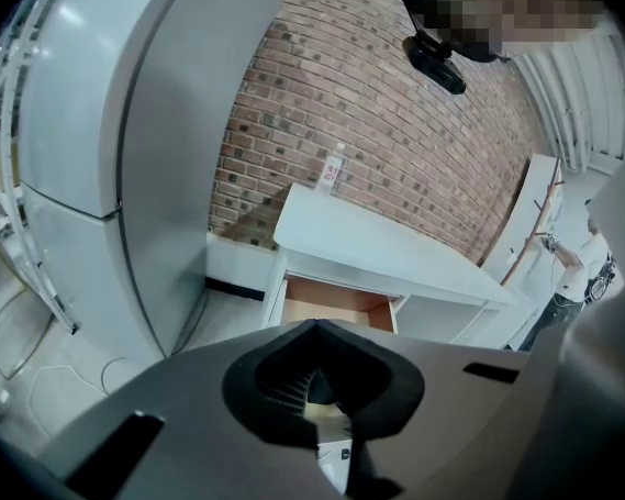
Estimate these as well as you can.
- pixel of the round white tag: not visible
- range to the surface at (223, 137): 0.577 m
- the drawer distance from lens: 0.442 m
- foreground pick, the surface at (259, 202) vs the surface at (200, 126): the surface at (200, 126)
- pixel of the bottle: (334, 167)
